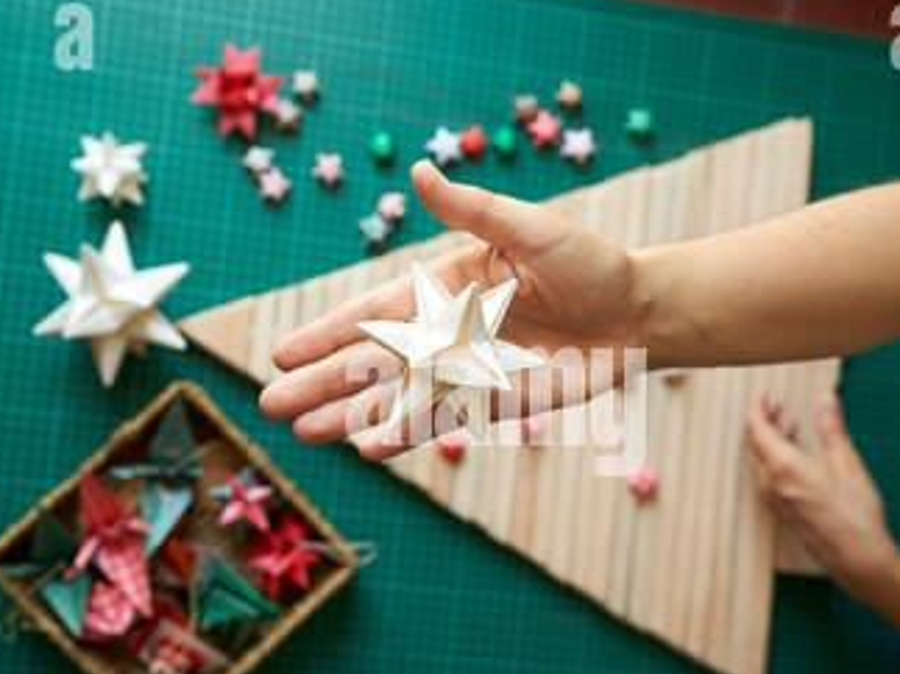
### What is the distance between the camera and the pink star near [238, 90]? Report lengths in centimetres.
107.4cm

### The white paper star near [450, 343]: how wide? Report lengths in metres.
0.065m

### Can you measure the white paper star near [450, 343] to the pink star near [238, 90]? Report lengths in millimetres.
339mm

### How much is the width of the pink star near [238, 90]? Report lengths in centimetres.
5.0cm

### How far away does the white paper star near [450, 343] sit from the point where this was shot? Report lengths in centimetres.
80.8cm

